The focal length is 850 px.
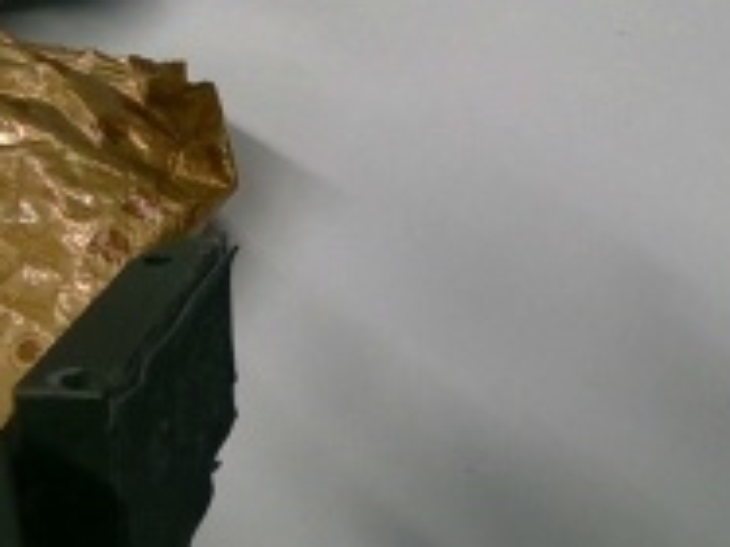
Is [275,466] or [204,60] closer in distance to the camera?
[275,466]

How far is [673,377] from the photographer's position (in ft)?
0.445

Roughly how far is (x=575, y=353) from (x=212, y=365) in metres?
0.072

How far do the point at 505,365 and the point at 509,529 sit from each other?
27 mm

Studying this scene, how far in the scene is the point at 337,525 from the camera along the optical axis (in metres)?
0.129

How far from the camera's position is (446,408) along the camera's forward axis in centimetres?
13.7

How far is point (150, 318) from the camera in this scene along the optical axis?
7.7 centimetres

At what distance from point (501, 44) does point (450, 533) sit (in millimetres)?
106

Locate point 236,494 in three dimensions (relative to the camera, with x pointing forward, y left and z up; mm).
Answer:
(133, 20, -34)

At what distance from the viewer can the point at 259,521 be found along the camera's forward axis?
0.130 meters

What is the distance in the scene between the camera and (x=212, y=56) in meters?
0.189

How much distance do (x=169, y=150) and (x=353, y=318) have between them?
0.046m

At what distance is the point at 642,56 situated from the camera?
17.7 cm

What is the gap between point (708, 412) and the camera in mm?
132

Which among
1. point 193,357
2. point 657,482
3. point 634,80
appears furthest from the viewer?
point 634,80

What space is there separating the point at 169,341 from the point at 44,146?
0.082m

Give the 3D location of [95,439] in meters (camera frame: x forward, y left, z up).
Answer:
(0.066, 0.020, -0.012)

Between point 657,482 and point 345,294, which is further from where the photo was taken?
point 345,294

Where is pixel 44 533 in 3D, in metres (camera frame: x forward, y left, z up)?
(0.069, 0.025, -0.020)

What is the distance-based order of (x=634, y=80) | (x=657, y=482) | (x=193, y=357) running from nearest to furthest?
(x=193, y=357), (x=657, y=482), (x=634, y=80)

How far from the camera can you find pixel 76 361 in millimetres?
71

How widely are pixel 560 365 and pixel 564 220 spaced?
30 millimetres
